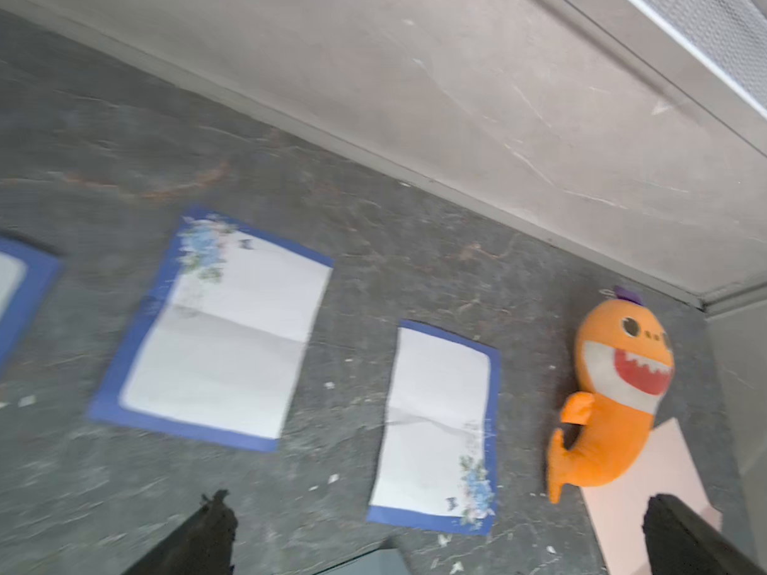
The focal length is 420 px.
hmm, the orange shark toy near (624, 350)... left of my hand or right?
The answer is right.

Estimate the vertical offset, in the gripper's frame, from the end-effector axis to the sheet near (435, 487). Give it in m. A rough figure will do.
Move 0.23 m down.

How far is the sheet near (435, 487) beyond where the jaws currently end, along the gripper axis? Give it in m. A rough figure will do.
0.20 m.

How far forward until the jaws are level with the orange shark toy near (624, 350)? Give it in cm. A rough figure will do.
Around 32 cm to go.

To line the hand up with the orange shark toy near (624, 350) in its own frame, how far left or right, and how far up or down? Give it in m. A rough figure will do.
Shift 0.20 m right and 0.17 m down.

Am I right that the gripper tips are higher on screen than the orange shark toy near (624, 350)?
No.

